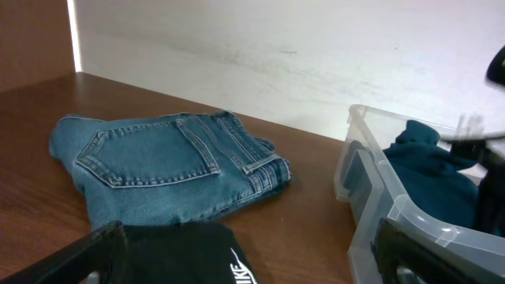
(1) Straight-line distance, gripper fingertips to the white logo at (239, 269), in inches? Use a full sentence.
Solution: Distance from the claw tips to the white logo at (239, 269) is estimated at 6.2 inches.
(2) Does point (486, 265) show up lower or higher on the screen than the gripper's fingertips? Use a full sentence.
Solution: In the photo, point (486, 265) appears lower than the gripper's fingertips.
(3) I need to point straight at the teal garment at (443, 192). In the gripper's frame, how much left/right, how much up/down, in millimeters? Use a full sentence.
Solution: To center the teal garment at (443, 192) on the tool axis, the gripper moves 221 millimeters to the right and 109 millimeters down.
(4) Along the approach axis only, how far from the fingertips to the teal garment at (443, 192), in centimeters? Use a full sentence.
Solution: The fingertips would come level with the teal garment at (443, 192) after a forward move of 17.0 centimeters.
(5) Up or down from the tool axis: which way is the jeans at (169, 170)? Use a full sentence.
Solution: In the end effector's frame, the vertical direction toward the jeans at (169, 170) is down.
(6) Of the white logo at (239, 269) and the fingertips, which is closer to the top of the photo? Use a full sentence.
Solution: The fingertips are closer to the top edge than the white logo at (239, 269).
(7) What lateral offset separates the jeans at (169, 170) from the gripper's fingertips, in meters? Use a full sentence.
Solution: Centering the tool tip on the jeans at (169, 170) calls for a sideways translation of 0.102 meters to the left.
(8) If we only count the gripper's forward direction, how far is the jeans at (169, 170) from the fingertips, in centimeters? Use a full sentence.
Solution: Along the tool axis, the jeans at (169, 170) sits beyond the tool tip by 19.3 centimeters.
